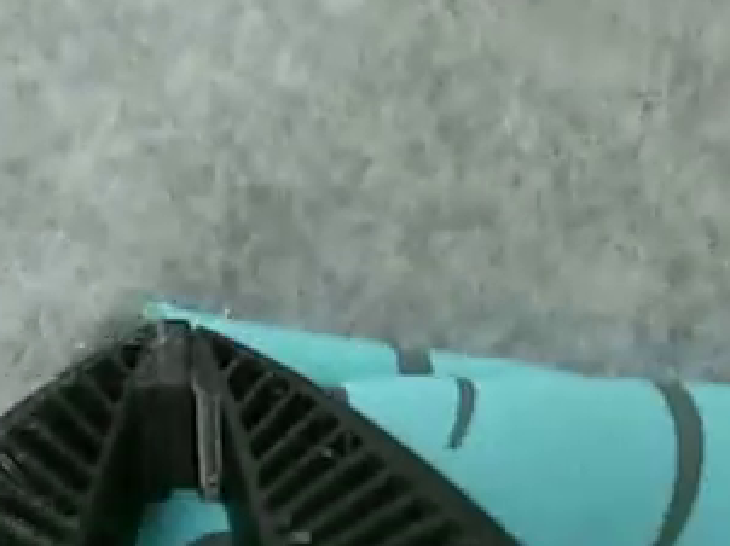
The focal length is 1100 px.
* **the point at (571, 54) vs the point at (10, 421) closest:** The point at (10, 421)
* **depth to the point at (107, 484):** 10.3 cm
* **depth reading for the point at (245, 221):** 13.6 cm
* **the point at (184, 361) depth:** 11.7 cm
* **lens-to-point at (255, 276) distance:** 13.7 cm
* **the point at (47, 399) depth value:** 10.9 cm
